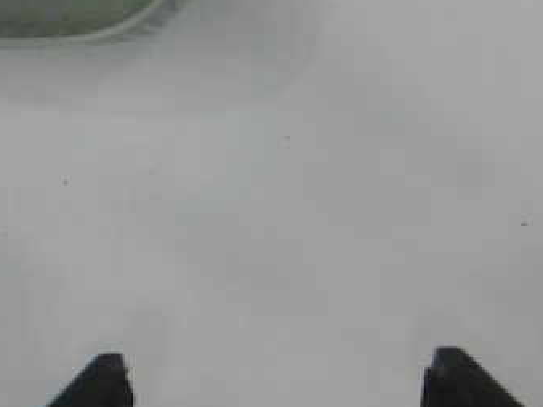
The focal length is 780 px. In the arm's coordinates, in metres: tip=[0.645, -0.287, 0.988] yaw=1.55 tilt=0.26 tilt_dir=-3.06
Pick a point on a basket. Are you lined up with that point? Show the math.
Basket: at (68, 7)
Spot straight below the gripper: (276, 192)
Error right in the image ≈ -0.081 m
Error up in the image ≈ 0.071 m
Image right, in the arm's axes = (cos(yaw), sin(yaw)) = (cos(1.55), sin(1.55)) = (0.021, 1.000)
Image up, in the arm's axes = (-sin(yaw), cos(yaw)) = (-1.000, 0.021)
Move = error right · image right + error up · image up = -0.081 · (0.021, 1.000) + 0.071 · (-1.000, 0.021) = (-0.073, -0.080) m
New position = tip + move = (0.645, -0.287) + (-0.073, -0.080) = (0.572, -0.367) m
Distance to move = √((-0.073)² + (-0.080)²) = 0.108 m
Lined up (within 0.02 m)? 0.108 ≥ 0.02, so no
